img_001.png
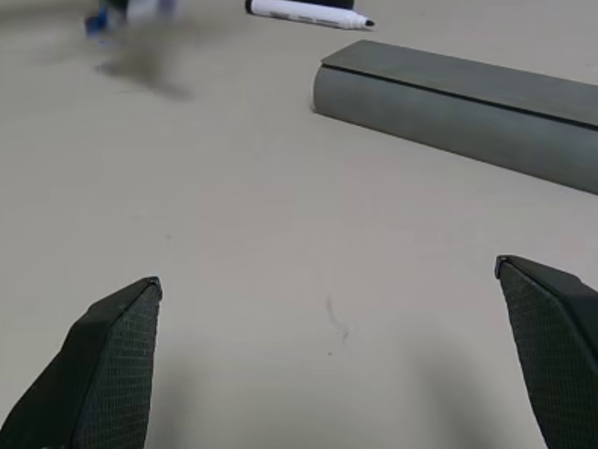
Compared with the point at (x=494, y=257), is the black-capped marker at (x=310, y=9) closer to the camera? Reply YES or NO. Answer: NO
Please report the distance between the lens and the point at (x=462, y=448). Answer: 0.167 m
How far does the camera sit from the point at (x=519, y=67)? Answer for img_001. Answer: 0.397 m
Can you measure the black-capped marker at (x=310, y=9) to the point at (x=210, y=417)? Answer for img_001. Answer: 0.360 m
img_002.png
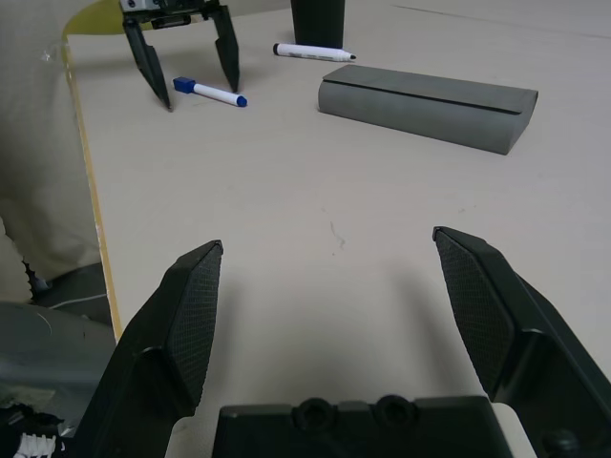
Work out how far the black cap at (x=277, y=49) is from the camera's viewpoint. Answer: 0.472 m
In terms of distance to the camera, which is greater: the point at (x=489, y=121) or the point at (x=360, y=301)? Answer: the point at (x=489, y=121)
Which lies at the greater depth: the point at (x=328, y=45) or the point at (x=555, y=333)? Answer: the point at (x=328, y=45)
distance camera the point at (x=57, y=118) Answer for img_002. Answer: 1.022 m
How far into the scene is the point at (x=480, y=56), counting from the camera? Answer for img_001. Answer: 0.413 m
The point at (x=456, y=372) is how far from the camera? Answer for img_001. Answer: 0.190 m
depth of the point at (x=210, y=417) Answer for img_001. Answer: 0.173 m
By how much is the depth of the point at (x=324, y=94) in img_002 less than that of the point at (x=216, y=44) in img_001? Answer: 0.120 m
